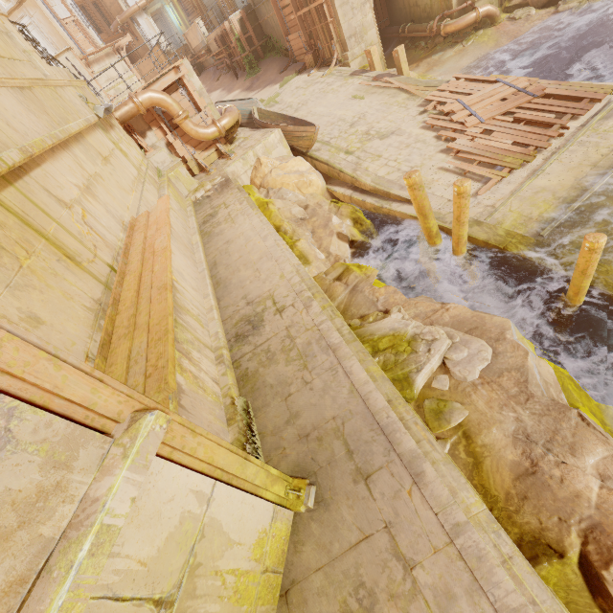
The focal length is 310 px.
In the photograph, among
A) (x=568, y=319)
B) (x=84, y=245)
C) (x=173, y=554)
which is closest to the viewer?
(x=173, y=554)

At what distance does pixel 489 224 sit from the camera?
7.68m

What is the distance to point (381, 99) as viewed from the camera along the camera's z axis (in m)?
13.4

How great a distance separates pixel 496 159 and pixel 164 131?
12.0 meters

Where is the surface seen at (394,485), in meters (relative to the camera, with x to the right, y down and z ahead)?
(0.78, 1.58, 2.71)

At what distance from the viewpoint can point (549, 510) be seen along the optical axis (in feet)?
10.3

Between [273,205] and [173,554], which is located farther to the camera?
[273,205]

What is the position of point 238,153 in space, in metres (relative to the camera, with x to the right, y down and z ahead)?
(-2.76, -6.25, 12.53)

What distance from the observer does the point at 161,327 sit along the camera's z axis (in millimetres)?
2635

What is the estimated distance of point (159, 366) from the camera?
228 cm

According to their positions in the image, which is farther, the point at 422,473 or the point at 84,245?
the point at 84,245

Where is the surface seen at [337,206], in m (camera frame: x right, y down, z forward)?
(1.13, -3.63, 11.10)

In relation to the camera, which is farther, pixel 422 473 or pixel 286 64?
pixel 286 64

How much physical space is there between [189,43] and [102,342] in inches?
1395

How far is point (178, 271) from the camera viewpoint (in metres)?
5.54

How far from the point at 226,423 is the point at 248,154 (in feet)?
36.9

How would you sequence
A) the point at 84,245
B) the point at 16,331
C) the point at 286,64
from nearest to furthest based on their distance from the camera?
the point at 16,331, the point at 84,245, the point at 286,64

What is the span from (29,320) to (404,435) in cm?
334

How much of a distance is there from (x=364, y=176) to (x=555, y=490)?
32.9 ft

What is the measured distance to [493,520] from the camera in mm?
2607

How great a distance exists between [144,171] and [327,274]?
6.16 metres

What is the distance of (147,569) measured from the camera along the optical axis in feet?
5.43

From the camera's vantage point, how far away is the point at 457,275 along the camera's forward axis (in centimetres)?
835
